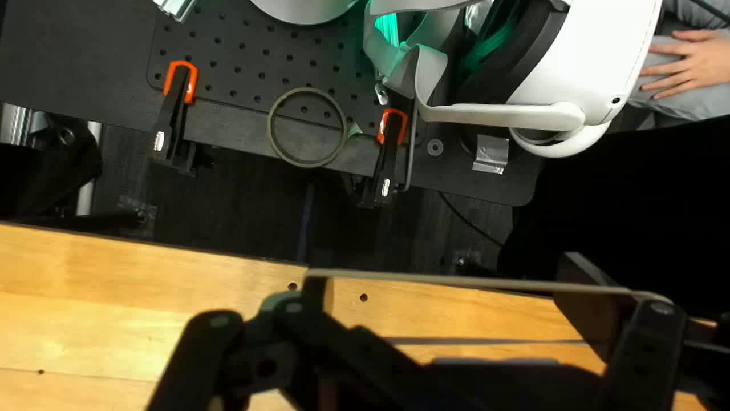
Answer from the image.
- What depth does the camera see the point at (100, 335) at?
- 43.3 centimetres
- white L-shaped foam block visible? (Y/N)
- N
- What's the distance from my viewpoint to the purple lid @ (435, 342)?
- There isn't a purple lid in this view.
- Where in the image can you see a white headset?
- (582, 68)
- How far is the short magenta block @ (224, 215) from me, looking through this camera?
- I don't see any short magenta block in this image.
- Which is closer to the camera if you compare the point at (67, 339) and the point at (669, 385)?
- The point at (669, 385)
